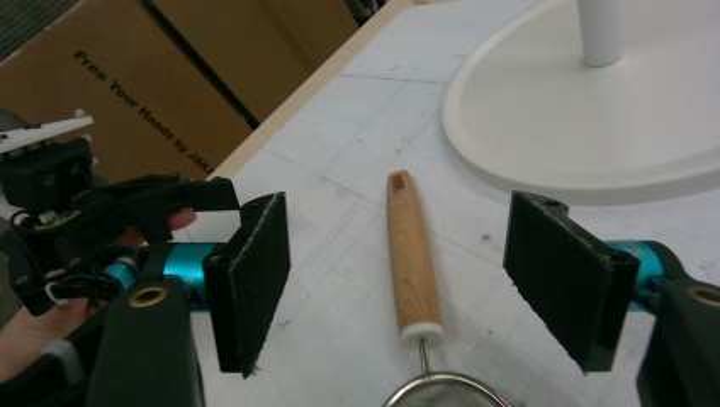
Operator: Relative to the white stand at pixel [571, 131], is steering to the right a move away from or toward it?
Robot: Toward.
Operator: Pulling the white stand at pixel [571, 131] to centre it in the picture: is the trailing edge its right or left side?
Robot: Right.
